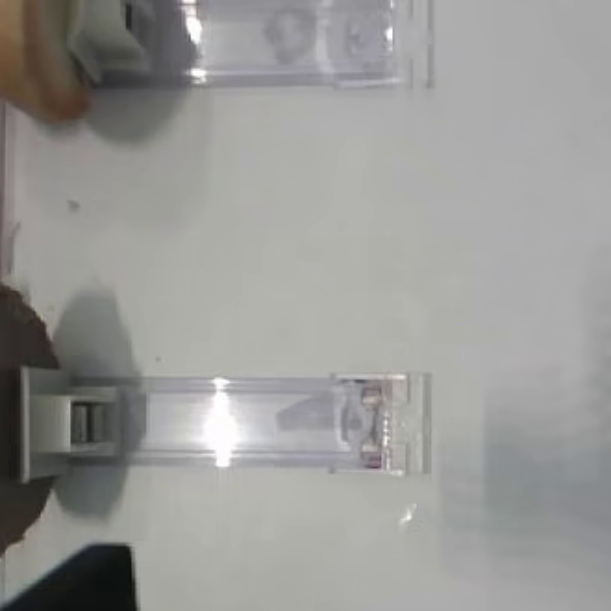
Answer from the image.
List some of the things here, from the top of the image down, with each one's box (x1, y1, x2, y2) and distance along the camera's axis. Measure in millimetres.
1. clear plastic rail: [69, 0, 433, 89], 329 mm
2. clear plastic rail: [22, 368, 430, 480], 345 mm
3. white plastic clip: [20, 368, 120, 481], 309 mm

